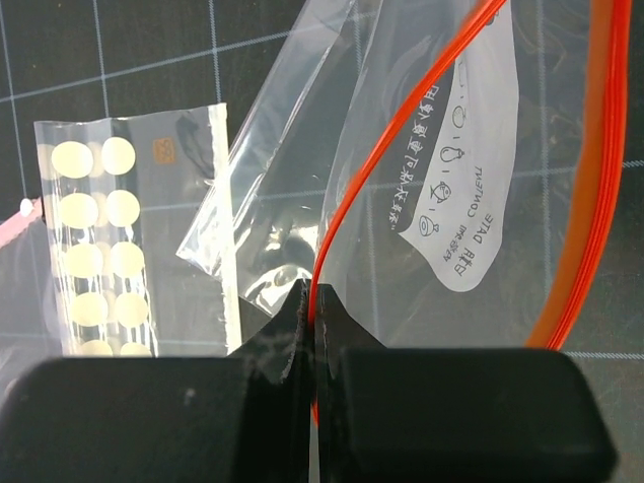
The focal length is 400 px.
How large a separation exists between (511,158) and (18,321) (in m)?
0.434

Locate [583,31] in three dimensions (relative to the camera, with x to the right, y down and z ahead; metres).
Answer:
(0.143, -0.114, 0.215)

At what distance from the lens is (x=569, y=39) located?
218 millimetres

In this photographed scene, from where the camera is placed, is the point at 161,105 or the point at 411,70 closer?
the point at 411,70

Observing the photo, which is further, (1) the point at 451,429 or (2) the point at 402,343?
(2) the point at 402,343

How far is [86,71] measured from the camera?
32.0 centimetres

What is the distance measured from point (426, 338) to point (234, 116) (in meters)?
0.202

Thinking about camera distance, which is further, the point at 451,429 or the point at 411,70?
the point at 411,70

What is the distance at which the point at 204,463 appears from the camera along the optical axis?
33 mm

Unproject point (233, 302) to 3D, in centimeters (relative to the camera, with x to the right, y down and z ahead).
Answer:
(-6.6, 4.6, 29.8)

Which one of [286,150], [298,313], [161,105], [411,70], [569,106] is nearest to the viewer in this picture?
[298,313]

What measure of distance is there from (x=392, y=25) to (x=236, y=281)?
0.661 ft

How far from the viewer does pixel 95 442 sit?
3.4 cm

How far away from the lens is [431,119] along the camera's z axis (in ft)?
0.798

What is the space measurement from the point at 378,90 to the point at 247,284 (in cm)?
16.1

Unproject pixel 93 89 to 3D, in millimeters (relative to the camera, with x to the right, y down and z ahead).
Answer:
(-184, -122, 319)

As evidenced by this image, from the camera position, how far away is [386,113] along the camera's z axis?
252 millimetres

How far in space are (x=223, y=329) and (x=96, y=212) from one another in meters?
0.143

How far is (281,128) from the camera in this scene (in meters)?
0.274

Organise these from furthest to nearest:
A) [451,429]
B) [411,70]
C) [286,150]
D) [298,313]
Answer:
[286,150], [411,70], [298,313], [451,429]

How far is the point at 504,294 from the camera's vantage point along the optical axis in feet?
0.789

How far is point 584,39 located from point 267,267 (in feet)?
0.771

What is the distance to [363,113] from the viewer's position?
25.6cm
